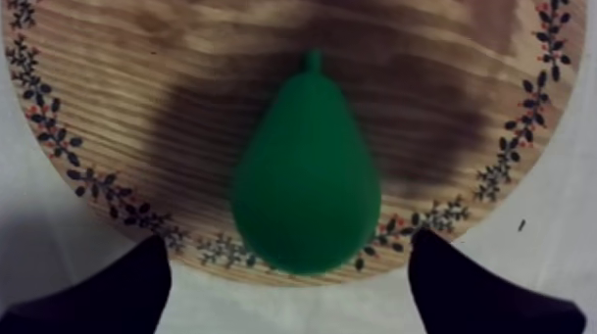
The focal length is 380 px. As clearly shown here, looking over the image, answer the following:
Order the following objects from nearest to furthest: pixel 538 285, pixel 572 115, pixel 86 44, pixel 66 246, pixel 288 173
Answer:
pixel 288 173, pixel 86 44, pixel 572 115, pixel 66 246, pixel 538 285

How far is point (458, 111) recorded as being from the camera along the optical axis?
17.3 centimetres

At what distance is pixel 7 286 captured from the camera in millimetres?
228

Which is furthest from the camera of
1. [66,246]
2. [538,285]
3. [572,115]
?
[538,285]

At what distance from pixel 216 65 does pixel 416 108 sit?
0.095 m

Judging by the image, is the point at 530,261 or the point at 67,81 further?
the point at 530,261

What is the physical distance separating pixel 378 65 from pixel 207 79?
7.9 centimetres

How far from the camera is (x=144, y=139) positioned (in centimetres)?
17.5

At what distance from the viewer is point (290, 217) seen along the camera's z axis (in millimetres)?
134

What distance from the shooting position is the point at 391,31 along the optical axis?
161mm

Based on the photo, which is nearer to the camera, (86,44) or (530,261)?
(86,44)

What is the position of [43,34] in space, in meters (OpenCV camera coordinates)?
(-0.126, -0.065, 0.149)

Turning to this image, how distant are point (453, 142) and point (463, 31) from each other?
2.17 inches

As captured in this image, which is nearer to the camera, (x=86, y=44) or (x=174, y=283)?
(x=86, y=44)

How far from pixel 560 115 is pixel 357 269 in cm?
14.1

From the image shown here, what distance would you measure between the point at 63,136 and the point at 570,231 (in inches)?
12.54

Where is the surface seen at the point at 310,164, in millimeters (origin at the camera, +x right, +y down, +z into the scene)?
(4, -1, 132)

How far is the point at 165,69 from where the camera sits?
165 millimetres

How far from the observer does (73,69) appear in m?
0.158

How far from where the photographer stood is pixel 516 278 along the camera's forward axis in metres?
0.228

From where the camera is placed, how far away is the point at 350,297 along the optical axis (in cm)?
22.6

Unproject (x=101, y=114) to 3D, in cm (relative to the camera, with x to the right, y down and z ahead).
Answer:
(-9.7, -2.6, 16.8)

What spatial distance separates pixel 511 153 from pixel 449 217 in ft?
0.158
